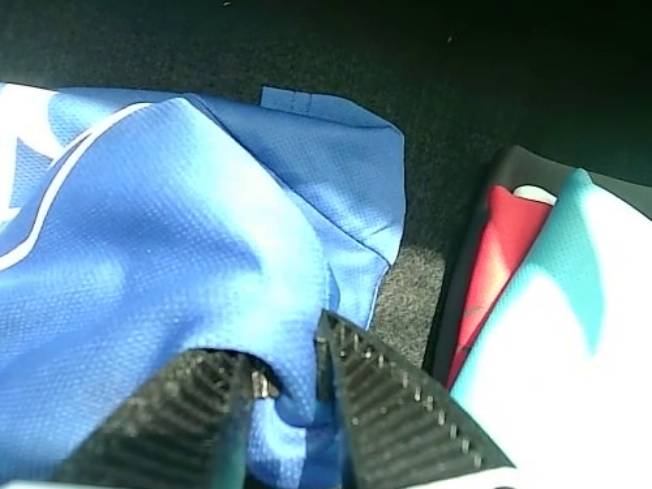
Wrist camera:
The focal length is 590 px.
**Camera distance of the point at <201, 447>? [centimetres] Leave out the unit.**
9.3

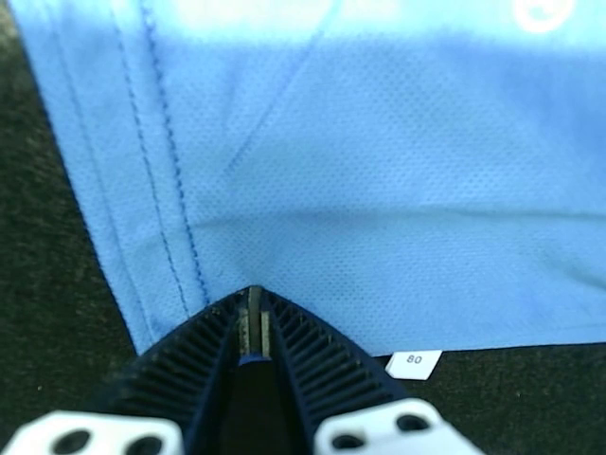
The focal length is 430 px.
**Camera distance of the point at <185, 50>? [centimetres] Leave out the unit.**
10.4

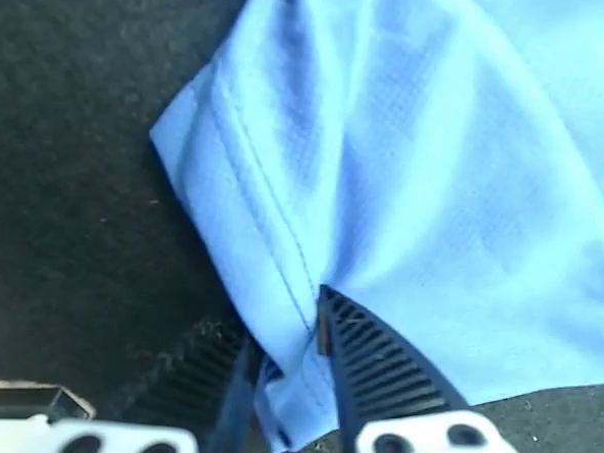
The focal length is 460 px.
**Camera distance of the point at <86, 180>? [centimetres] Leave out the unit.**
10.9

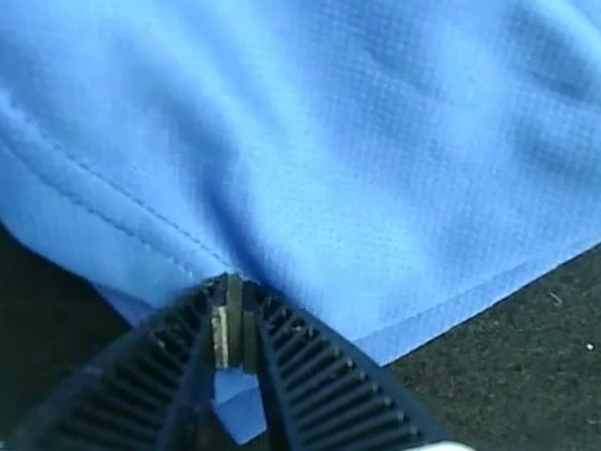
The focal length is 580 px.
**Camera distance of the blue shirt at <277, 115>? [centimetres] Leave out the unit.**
12.1

